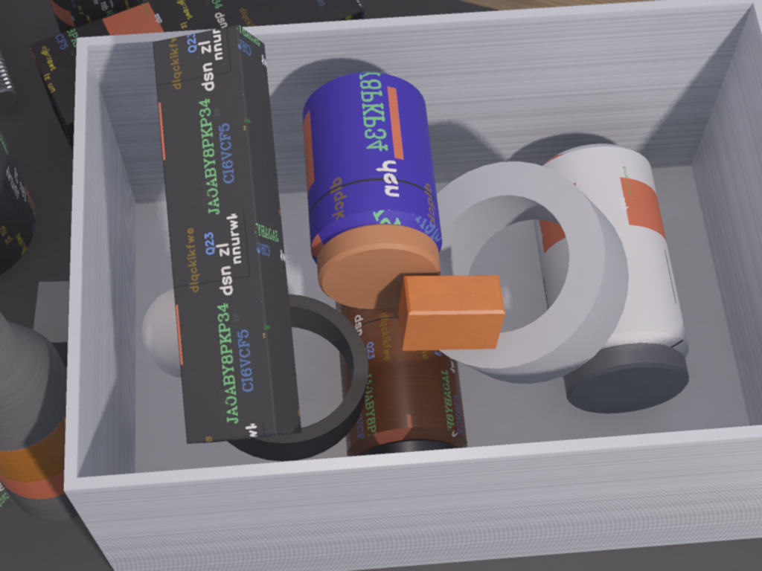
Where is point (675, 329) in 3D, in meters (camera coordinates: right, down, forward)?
(0.168, 0.025, 0.763)

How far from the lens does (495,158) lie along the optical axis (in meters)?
0.866

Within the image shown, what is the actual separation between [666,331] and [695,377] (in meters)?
0.078

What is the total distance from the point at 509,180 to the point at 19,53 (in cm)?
40.2

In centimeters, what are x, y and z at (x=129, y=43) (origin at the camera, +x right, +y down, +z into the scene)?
(-13.8, -13.2, 73.2)

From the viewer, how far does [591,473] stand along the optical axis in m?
0.652

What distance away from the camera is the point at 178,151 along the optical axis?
66.0 cm

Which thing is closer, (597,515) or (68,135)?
(597,515)

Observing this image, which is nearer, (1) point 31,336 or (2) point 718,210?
(1) point 31,336

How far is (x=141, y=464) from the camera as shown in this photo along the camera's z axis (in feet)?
2.608

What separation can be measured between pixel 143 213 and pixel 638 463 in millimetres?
385

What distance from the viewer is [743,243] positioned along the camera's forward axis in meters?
0.793

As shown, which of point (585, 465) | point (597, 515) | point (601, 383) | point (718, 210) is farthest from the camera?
point (718, 210)

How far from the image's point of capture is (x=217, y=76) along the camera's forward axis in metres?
0.658

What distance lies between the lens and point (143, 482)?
0.615 m

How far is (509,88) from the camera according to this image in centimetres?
79.9

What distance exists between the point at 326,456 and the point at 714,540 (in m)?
0.231
